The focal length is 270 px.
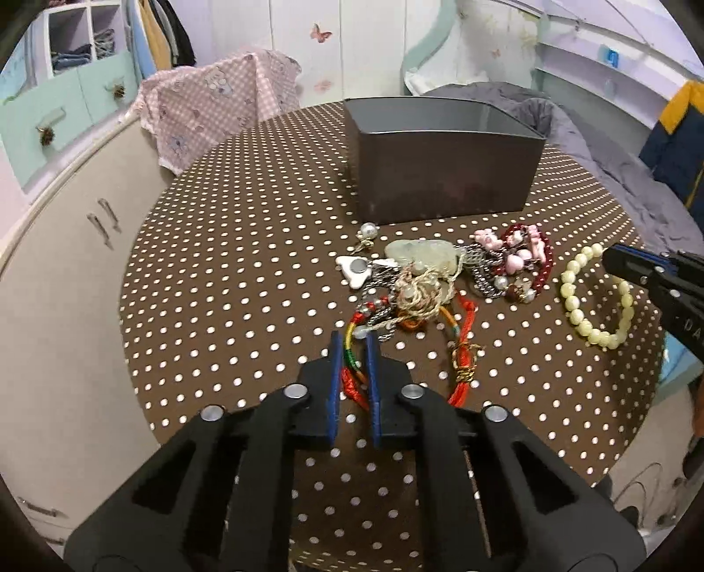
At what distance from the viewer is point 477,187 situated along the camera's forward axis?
0.174 metres

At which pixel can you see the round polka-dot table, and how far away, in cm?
(229, 246), 17.8 cm

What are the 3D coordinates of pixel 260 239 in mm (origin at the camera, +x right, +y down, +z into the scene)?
(-64, -23, 182)

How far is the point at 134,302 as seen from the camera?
14.8 cm

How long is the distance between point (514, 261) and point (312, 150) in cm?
23.3

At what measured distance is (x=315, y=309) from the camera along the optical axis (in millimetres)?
142

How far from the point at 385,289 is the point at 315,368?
0.223 feet

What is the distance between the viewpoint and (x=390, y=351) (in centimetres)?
12.5

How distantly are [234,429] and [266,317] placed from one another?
0.261 feet

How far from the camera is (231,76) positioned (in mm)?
675

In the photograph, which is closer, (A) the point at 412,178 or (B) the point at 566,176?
(A) the point at 412,178

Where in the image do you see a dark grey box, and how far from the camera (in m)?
[439, 153], 0.152 m

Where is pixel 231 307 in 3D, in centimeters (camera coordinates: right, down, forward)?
(-6.9, 2.1, 14.4)

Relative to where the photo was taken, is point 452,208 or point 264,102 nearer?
point 452,208

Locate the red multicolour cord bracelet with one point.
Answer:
[349, 365]

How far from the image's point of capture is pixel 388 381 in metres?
0.085

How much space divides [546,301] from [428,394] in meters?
0.114

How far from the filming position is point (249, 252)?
0.568 feet

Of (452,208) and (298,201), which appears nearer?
(452,208)

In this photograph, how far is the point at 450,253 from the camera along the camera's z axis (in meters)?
0.150
